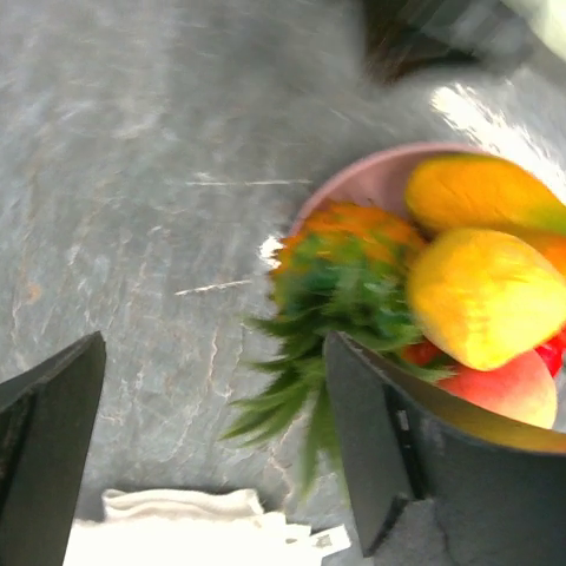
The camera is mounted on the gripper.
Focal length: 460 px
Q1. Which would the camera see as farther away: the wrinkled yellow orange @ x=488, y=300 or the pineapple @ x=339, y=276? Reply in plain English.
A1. Out of the wrinkled yellow orange @ x=488, y=300 and the pineapple @ x=339, y=276, the one further from the camera is the pineapple.

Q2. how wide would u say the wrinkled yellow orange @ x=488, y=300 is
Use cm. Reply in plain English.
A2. Edge to edge, the wrinkled yellow orange @ x=488, y=300 spans 5.9 centimeters.

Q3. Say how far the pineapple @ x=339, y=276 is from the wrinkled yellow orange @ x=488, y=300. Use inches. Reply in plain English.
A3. Between the pineapple @ x=339, y=276 and the wrinkled yellow orange @ x=488, y=300, the distance is 2.8 inches.

